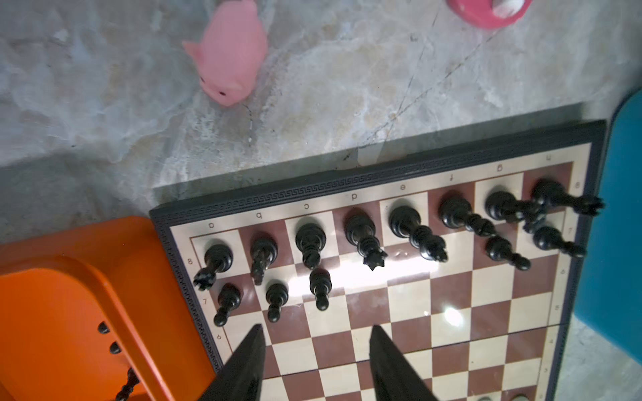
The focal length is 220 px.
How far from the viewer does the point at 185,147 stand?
14.5cm

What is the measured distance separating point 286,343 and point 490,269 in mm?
159

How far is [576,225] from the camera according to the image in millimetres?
155

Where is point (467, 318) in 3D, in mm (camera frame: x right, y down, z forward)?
(117, 81, 174)

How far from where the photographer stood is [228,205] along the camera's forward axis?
0.14 metres

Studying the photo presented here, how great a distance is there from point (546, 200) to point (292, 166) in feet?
0.53

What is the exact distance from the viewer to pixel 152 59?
13.0cm

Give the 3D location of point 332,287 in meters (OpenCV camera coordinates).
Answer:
(0.011, 0.054, 0.161)

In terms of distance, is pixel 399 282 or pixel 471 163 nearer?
pixel 471 163

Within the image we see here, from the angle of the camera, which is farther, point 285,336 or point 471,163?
point 285,336

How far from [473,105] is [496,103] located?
0.01 meters

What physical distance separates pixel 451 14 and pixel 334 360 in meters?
0.23

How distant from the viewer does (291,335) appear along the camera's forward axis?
17.2 centimetres

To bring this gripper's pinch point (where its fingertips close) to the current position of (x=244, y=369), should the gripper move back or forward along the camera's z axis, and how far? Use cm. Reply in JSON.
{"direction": "back", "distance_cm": 2.5}

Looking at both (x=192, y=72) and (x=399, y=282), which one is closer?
(x=192, y=72)

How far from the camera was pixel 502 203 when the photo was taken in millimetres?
139

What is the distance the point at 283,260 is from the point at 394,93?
124mm

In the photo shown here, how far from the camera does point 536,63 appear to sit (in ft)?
0.46

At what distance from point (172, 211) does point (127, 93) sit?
0.07m

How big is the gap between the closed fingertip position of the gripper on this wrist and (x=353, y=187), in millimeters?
81

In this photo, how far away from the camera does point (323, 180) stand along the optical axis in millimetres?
141

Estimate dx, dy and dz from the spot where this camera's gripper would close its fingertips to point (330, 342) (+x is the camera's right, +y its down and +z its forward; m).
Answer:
(0.012, 0.048, 0.082)

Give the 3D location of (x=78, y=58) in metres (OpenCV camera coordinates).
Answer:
(-0.136, -0.079, 0.129)

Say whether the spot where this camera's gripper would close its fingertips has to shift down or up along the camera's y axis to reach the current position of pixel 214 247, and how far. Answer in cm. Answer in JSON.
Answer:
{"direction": "up", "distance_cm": 2.6}

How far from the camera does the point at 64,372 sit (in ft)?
0.62
